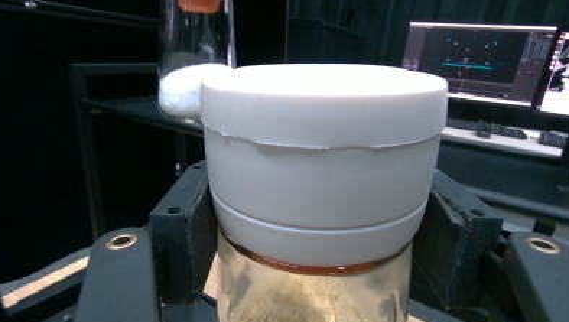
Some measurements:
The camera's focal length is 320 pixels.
- At what distance from the camera does the jar at x=322, y=173 appear?
- Looks like 2.4 inches.
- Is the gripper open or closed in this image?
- The gripper is partly open, with its jaws on either side of a container with a white lid.
- How far is the jar at x=322, y=173 located from the point at x=367, y=20?
- ~98.8 inches
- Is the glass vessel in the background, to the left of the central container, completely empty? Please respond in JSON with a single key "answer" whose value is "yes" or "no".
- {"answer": "no"}
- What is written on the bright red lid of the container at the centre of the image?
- The lid of the container at the centre is white, not bright red, and no writing is visible on it.
